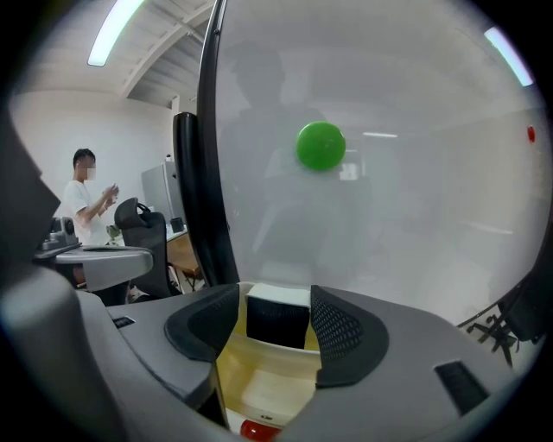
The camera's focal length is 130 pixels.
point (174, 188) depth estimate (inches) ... 64
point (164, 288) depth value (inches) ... 24
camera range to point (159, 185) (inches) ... 59
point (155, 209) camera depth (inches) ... 65
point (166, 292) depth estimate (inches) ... 24
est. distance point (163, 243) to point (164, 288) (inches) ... 12
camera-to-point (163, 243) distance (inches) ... 24
